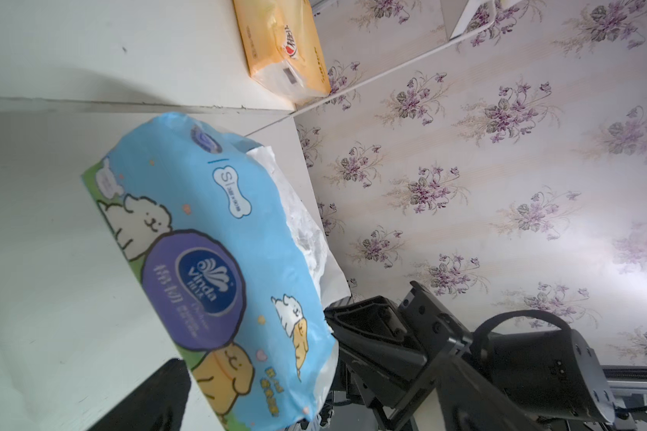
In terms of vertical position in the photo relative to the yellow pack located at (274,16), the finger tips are further down.
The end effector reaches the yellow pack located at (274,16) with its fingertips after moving 3 cm left, 13 cm up and 20 cm forward.
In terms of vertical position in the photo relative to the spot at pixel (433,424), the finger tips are further up.
